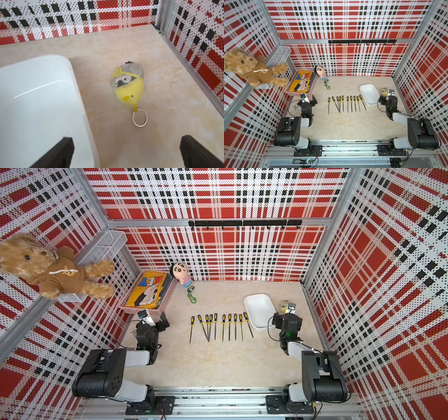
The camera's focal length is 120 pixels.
**Question:** Does reaching the storage box at <85, 122> mean moving the hand left or right?
**Answer:** Left.

**Question:** How far forward, along the gripper's axis, is the yellow plush keychain at <129, 88> from the tips of the jaws? I need it in centimeters.
**Answer:** 11.3 cm.

**Question:** Where does the yellow plush keychain at <129, 88> sit laterally compared with the fingertips? I need it in centimeters.
**Answer:** Right by 0.6 cm.

**Question:** In the direction the gripper is pointing, how far off is the storage box at <85, 122>? I need it in centimeters.
**Answer:** 4.8 cm.

